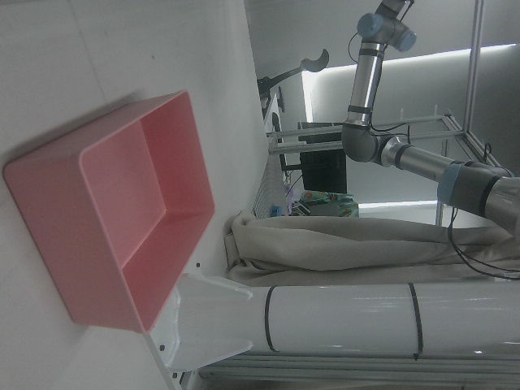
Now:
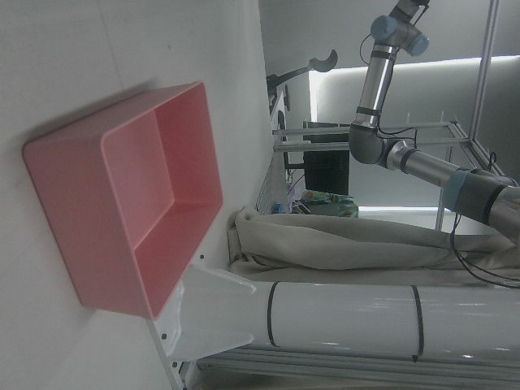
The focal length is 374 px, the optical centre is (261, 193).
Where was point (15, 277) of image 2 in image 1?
[1, 299]
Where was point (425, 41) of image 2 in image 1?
[412, 36]
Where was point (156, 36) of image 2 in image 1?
[138, 48]
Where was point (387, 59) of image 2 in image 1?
[375, 57]
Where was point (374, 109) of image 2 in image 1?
[365, 107]
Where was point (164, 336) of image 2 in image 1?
[162, 348]
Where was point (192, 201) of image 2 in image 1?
[184, 210]
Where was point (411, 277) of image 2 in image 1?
[411, 273]
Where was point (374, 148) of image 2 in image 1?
[367, 146]
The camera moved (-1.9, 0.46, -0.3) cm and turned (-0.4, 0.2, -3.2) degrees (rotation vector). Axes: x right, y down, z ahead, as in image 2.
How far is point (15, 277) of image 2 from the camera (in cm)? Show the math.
In image 1: (1, 299)
Lens distortion: small
Without the rotation = (1, 299) rotated by (0.4, -0.2, 3.2) degrees = (-6, 282)
Parallax in x = -6 - 15 = -21 px
Pixels from centre = -6 - 261 = -267 px
Depth = (focal length × move right - pixels from centre × move ahead) / parallax = (374 × (-1.9) - (-267) × (-0.3)) / (-21) = (-710.6 - 80.1) / (-21) = -790.7 / (-21) = 37.7 cm
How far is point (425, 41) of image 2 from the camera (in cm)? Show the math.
In image 1: (412, 36)
Lens distortion: small
Without the rotation = (412, 36) rotated by (0.4, -0.2, 3.2) degrees = (420, 42)
Parallax in x = 420 - 425 = -5 px, too small to triangulate
Depth by eye ≈ 126.0 cm
